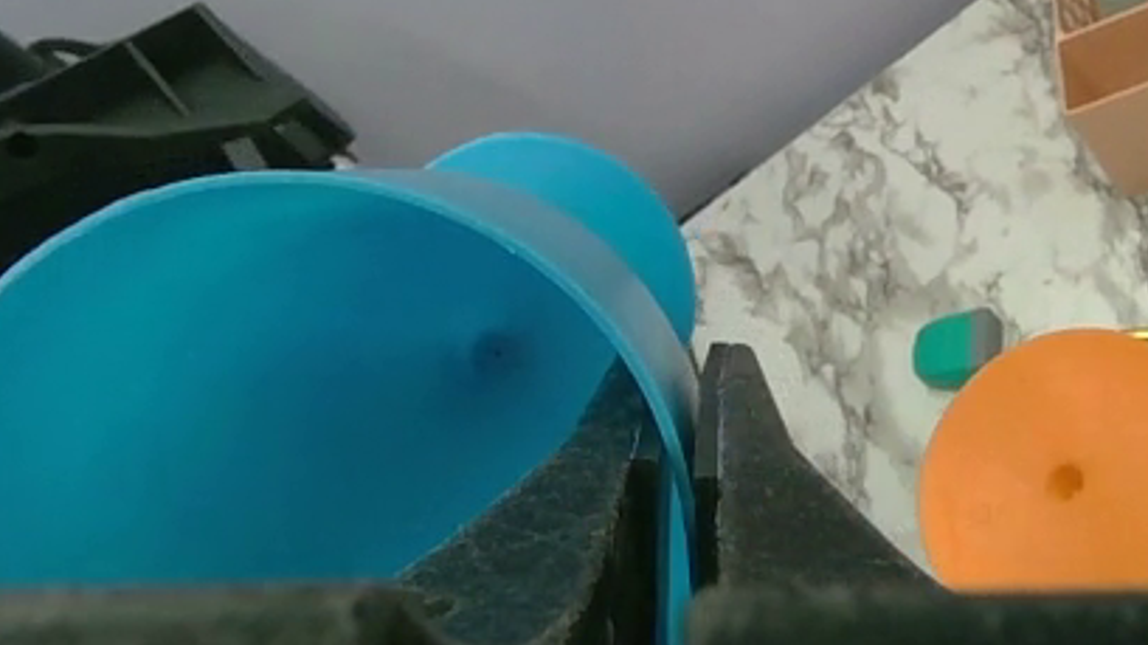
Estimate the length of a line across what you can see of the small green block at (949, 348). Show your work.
Actual span ≈ 5.8 cm
Edge pixels: (919, 377), (990, 312)
Span in the image = √((990 − 919)² + (377 − 312)²) = 96 px
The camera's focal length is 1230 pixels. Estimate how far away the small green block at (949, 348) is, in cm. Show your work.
Distance from the camera = focal length × actual span ÷ span in the image = 1230 × 5.8 ÷ 96 = 74.3 cm
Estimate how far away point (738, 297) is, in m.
0.915
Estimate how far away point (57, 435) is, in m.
0.145
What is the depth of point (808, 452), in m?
0.791
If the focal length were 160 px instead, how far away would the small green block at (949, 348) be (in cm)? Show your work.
Distance from the camera = focal length × actual span ÷ span in the image = 160 × 5.8 ÷ 96 = 9.7 cm
